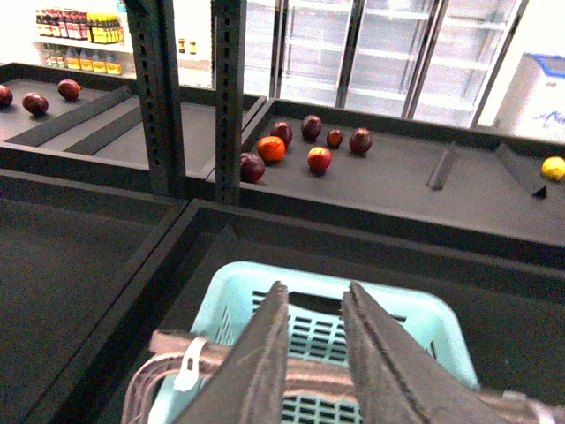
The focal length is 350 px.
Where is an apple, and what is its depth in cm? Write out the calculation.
Location: (319, 156)
Edges: (319, 147), (319, 172)
Apparent size = 172 − 147 = 25 px
Physical size ≈ 8.0 cm
Depth = focal length × physical size / apparent size = 350 × 8.0 / 25 = 112.0 cm
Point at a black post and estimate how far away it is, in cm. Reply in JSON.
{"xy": [150, 17], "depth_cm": 59.9}
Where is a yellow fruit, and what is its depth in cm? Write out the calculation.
Location: (553, 165)
Edges: (553, 156), (553, 179)
Apparent size = 179 − 156 = 23 px
Physical size ≈ 8.3 cm
Depth = focal length × physical size / apparent size = 350 × 8.3 / 23 = 126.3 cm
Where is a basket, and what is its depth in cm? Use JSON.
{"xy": [240, 284], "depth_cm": 44.3}
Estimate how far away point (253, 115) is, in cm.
129.1
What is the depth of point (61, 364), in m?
0.440
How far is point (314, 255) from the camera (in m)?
0.765
